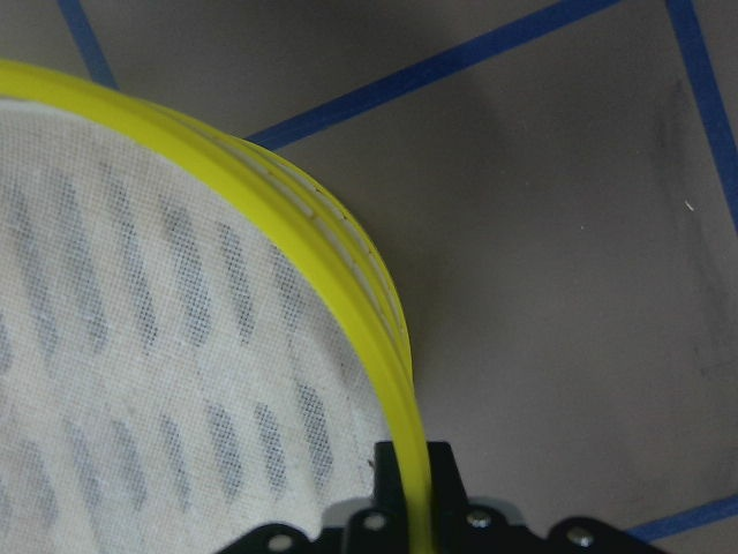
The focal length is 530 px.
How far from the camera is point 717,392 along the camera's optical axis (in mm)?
241

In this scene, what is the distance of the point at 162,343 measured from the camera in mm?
158

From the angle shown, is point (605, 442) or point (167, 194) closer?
point (167, 194)

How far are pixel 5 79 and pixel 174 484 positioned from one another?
122 mm

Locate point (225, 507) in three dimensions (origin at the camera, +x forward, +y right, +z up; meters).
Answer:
(0.168, -0.047, -0.074)

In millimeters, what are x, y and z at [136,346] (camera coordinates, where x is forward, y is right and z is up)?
(159, -72, -22)

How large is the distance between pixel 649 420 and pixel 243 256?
8.00 inches

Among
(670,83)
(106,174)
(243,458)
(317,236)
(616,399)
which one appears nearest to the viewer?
(317,236)

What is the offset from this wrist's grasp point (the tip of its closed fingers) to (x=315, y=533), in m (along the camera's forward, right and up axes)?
(0.009, -0.030, -0.022)

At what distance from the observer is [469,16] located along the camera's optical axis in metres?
0.224

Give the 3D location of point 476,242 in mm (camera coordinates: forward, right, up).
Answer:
(239, 45, 14)

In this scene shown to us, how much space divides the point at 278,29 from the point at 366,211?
0.087 meters

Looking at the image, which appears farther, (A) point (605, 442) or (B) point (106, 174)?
(A) point (605, 442)

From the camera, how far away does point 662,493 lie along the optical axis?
250 millimetres

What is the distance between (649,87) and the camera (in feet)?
0.731

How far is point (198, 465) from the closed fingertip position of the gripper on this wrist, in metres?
0.066

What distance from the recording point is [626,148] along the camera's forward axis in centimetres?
22.8

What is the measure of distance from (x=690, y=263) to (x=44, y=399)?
25.4cm

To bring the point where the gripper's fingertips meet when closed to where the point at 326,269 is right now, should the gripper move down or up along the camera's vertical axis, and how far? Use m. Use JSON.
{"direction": "up", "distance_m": 0.061}

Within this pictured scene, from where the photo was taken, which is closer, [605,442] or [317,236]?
[317,236]

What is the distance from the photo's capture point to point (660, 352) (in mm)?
240

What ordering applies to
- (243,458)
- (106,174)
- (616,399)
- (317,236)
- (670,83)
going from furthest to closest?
1. (616,399)
2. (670,83)
3. (243,458)
4. (106,174)
5. (317,236)

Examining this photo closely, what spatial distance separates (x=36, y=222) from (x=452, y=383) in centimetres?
17.8

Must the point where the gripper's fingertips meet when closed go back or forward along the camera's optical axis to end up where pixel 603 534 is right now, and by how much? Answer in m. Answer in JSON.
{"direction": "back", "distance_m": 0.056}

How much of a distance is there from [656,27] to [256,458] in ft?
0.745

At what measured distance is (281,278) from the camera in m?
0.149

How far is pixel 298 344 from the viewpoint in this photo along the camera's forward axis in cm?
15.4
